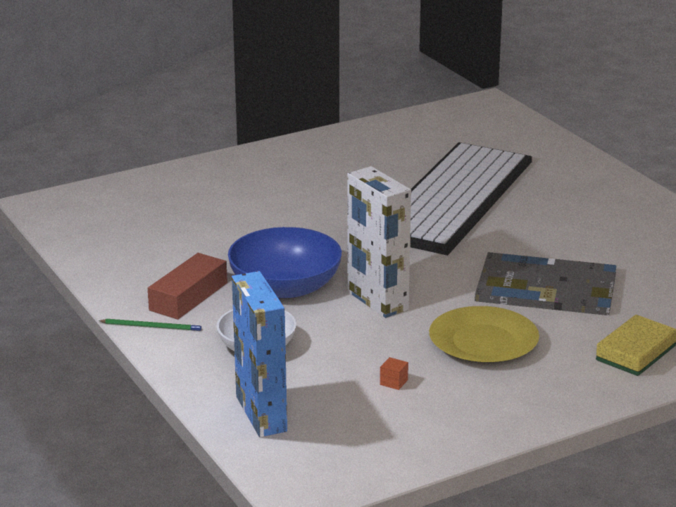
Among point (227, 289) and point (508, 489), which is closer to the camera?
point (227, 289)

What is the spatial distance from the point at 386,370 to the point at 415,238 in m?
0.386

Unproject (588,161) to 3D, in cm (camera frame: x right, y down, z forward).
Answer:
(40.9, -15.0, 269.3)

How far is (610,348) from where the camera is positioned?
2.125m

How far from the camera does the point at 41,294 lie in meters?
4.092

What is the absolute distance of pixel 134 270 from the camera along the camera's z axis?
7.771ft

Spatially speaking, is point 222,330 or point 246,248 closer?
point 222,330

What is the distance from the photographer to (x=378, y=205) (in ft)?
7.153

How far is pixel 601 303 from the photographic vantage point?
88.83 inches

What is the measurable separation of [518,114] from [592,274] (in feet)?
1.987

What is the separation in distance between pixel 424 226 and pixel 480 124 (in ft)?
1.418

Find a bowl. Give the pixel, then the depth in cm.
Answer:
(287, 258), 237.1 cm

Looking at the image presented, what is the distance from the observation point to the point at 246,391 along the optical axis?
2.013m

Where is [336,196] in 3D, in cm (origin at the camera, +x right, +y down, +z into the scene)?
(-0.2, -8.9, 257.9)

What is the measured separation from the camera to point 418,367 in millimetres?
2134

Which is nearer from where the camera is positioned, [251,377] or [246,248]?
[251,377]

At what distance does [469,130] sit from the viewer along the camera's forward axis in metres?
2.805

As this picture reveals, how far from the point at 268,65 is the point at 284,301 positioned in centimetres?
203.2

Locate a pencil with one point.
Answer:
(151,324)
